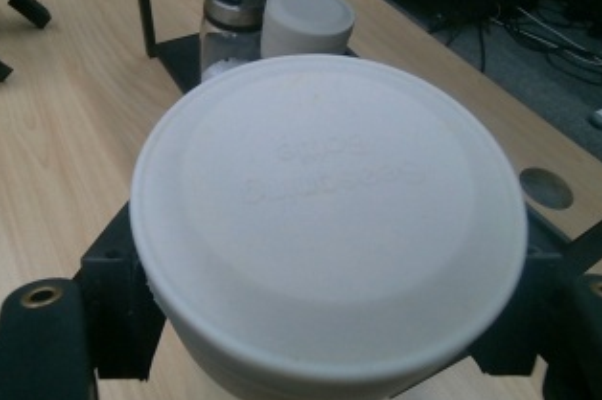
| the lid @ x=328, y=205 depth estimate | 6.8 cm. |
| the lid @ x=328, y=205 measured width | 6.4 cm. |
